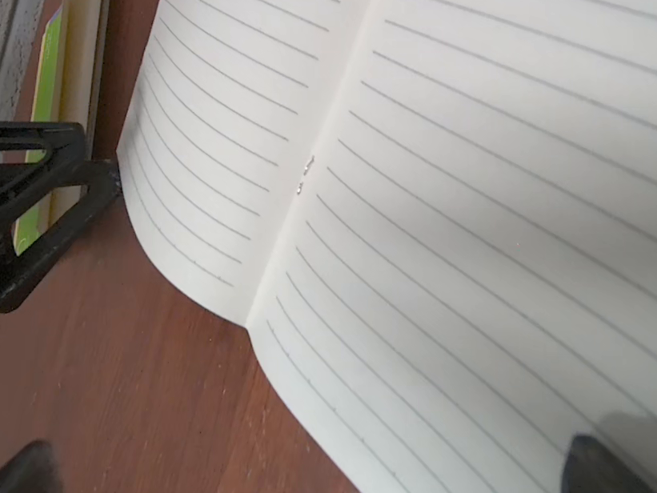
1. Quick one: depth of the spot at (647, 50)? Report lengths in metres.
~0.09 metres
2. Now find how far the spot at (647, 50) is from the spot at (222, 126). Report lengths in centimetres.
~13 centimetres
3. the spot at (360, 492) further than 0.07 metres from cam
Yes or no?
Yes
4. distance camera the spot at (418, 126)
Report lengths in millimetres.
~132 millimetres
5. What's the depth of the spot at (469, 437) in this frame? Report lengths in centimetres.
~12 centimetres
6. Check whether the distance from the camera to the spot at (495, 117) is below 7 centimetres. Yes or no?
No
